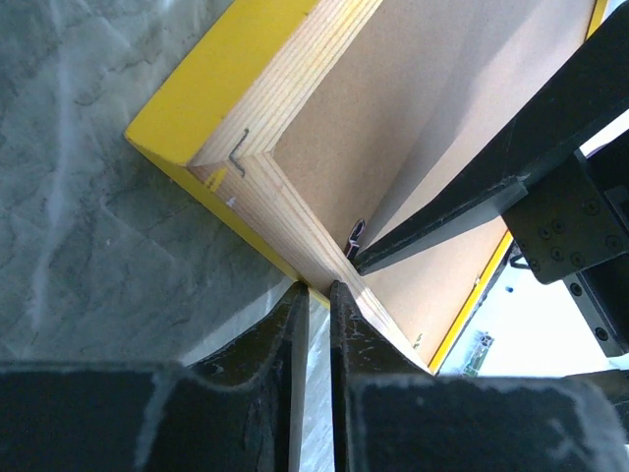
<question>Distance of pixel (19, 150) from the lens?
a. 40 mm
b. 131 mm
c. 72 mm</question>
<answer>c</answer>
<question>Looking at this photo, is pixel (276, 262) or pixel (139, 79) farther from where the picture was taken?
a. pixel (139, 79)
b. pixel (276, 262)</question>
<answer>b</answer>
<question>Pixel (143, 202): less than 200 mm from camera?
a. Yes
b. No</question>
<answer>a</answer>
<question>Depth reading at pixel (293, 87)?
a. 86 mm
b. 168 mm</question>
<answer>a</answer>
